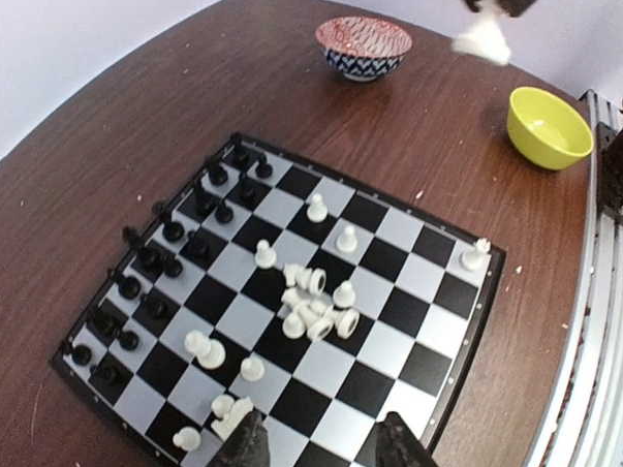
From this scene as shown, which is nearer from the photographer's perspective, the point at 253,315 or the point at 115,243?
the point at 253,315

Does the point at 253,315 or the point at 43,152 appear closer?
the point at 253,315

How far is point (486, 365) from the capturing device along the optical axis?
233 mm

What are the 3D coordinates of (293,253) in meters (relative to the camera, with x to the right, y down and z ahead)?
(-0.013, 0.015, 0.266)

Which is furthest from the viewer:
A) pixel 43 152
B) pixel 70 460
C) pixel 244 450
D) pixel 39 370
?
pixel 43 152

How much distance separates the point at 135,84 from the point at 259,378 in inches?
17.16

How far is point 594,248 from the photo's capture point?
0.945ft

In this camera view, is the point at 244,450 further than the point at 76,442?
No

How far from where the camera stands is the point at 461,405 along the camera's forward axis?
0.22 metres

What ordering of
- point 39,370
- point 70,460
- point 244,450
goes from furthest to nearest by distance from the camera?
point 39,370
point 70,460
point 244,450

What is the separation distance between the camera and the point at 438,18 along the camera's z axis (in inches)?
20.04

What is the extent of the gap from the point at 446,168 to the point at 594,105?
0.38 meters

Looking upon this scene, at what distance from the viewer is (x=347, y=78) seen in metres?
0.42

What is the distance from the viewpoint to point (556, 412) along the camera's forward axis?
206mm

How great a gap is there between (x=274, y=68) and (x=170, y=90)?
0.14 metres

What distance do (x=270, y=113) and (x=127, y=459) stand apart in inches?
14.36

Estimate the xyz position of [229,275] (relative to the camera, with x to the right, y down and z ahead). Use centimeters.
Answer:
(-6.2, 3.1, 25.6)

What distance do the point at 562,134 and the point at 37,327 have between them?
613mm

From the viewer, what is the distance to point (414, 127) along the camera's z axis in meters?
0.37

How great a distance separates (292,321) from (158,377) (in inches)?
4.14

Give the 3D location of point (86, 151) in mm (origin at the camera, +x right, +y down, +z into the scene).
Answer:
(-277, -103, 360)

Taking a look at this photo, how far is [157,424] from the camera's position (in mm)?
198

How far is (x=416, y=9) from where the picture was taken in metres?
0.52
